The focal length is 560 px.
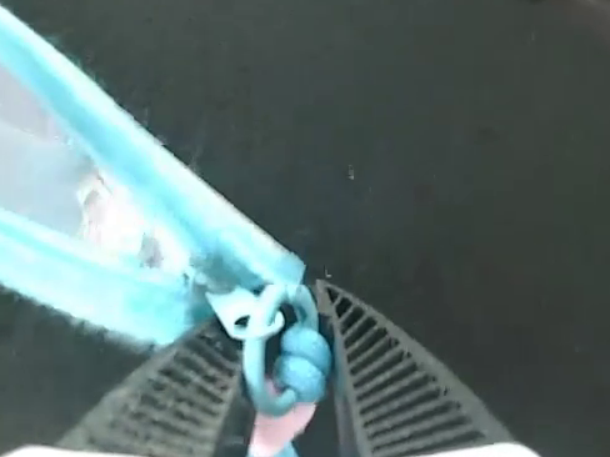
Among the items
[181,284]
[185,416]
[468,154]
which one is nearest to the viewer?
[185,416]

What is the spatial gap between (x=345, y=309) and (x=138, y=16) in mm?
272

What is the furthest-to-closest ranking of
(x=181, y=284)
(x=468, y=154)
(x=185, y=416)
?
(x=468, y=154)
(x=181, y=284)
(x=185, y=416)

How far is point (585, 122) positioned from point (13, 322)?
0.330 meters

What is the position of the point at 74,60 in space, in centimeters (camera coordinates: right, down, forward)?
(-12.8, -9.4, 32.0)

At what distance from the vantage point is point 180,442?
8.7cm

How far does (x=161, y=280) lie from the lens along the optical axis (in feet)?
0.418

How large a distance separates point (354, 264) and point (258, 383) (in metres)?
0.192

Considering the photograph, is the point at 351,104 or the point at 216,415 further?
the point at 351,104

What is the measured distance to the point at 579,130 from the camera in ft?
1.086

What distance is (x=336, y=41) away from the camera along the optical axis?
1.113 ft

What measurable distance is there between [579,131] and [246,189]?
0.203m

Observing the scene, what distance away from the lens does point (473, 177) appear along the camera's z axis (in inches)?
12.44

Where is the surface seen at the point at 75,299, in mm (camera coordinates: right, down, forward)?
(-52, 16, 134)

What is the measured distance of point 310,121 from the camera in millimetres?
320

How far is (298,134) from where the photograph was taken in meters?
0.317

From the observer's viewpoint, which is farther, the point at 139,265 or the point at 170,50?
the point at 170,50

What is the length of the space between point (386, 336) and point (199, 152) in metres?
0.219

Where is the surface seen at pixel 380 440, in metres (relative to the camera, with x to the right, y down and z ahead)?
(0.012, 0.032, 0.087)

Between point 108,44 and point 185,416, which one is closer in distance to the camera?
point 185,416

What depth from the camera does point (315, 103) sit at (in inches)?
12.76

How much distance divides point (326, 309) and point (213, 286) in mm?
25

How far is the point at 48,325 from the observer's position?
0.274m
